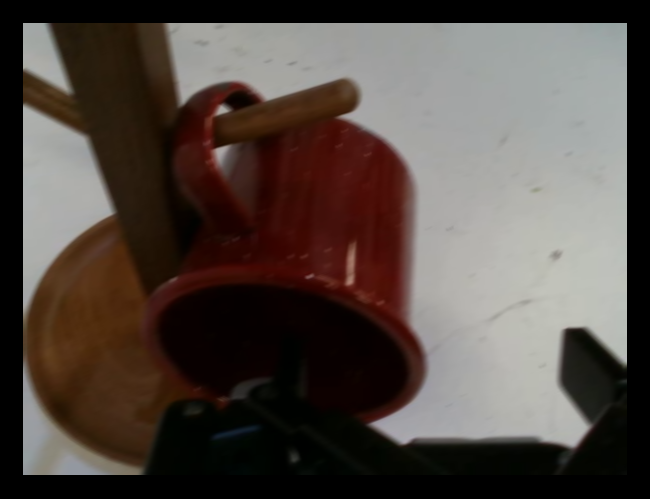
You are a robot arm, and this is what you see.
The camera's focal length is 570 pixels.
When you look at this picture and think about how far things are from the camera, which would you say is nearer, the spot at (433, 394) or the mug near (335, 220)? the mug near (335, 220)
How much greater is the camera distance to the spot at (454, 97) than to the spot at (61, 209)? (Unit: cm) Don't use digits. eight centimetres
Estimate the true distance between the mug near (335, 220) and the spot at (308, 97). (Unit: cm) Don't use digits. four centimetres
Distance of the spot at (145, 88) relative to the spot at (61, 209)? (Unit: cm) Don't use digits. twenty-two centimetres
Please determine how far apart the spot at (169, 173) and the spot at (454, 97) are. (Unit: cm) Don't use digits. twenty-nine centimetres
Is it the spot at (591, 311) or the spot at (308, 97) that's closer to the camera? the spot at (308, 97)
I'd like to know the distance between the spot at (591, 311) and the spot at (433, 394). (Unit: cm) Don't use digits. eleven centimetres
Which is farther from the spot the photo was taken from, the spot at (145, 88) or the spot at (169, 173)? the spot at (169, 173)
